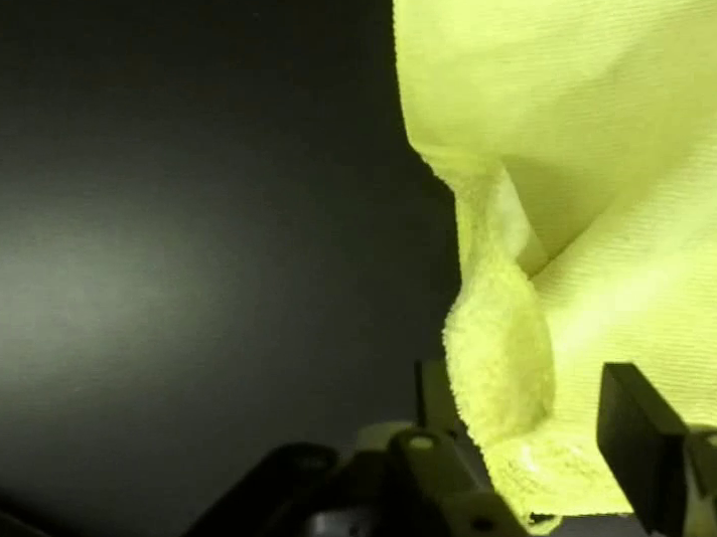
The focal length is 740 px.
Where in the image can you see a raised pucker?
(500, 373)

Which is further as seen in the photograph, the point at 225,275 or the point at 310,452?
the point at 225,275

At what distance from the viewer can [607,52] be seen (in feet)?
0.78

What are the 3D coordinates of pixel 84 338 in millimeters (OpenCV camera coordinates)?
(-109, 28, 298)

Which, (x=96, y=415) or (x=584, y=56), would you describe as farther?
(x=96, y=415)

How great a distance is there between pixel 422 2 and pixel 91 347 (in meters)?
0.18

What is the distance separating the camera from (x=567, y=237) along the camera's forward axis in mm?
242

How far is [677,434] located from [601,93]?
0.465 feet

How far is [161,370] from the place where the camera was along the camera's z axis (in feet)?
0.95

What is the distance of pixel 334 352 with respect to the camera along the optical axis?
0.27 metres

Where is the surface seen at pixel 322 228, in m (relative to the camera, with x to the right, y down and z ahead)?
(-0.013, -0.015, 0.275)

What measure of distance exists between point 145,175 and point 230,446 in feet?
0.36

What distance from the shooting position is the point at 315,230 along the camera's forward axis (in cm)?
27.6

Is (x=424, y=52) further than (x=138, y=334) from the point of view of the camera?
No

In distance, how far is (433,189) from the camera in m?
0.27

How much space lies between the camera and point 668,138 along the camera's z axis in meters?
0.23

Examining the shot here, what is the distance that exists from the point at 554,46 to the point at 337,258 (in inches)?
4.09

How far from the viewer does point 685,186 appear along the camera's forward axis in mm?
224
